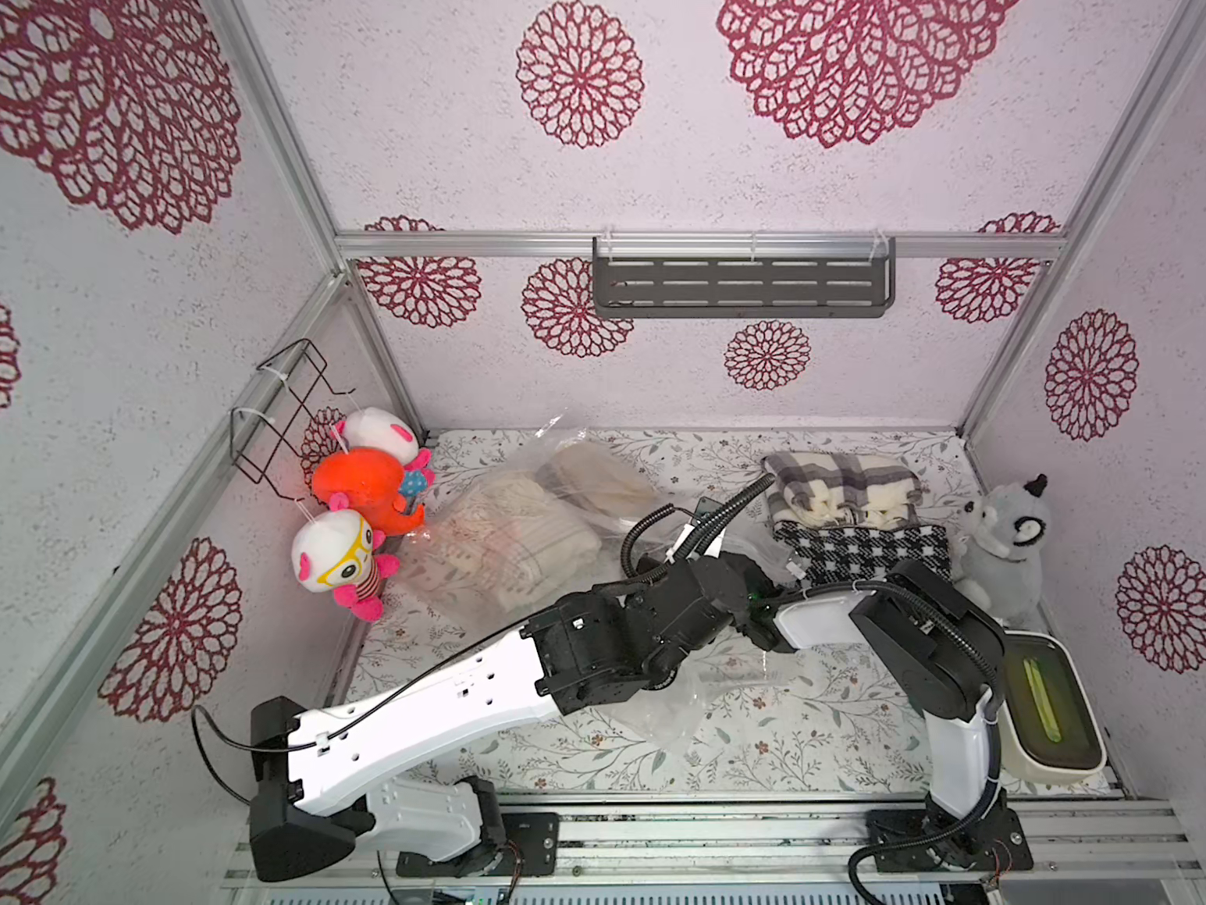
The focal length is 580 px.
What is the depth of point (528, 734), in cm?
84.6
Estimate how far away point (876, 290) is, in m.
0.949
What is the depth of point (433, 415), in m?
1.252
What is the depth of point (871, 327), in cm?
109.8
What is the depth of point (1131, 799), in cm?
83.4
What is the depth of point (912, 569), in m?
0.576
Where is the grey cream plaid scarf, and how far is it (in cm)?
(860, 490), 105.9 cm
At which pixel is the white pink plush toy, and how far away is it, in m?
(379, 427), 0.958 m
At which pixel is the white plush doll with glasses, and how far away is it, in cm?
(332, 551), 81.1 cm
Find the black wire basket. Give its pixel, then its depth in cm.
(287, 397), 80.6 cm
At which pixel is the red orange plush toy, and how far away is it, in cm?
(371, 480), 89.0 cm
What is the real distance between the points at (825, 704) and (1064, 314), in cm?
77.3
